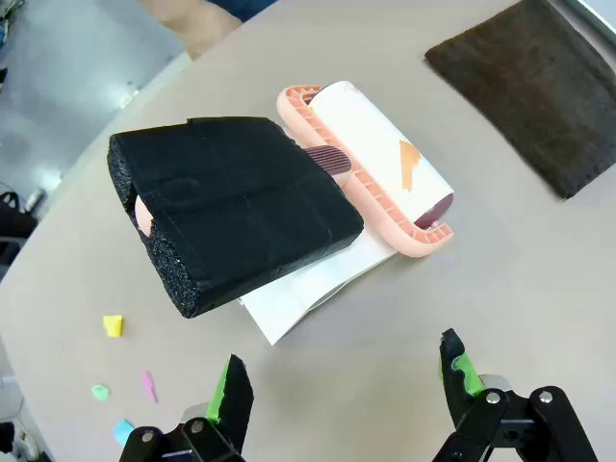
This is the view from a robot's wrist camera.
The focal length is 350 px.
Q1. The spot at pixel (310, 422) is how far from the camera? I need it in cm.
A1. 21.9 centimeters

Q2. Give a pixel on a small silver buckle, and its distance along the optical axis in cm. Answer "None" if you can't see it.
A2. None

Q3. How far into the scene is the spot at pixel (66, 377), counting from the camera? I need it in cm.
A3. 23.0 centimeters

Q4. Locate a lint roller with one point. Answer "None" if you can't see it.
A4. (372, 163)

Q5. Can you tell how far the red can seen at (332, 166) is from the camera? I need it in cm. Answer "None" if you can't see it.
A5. None

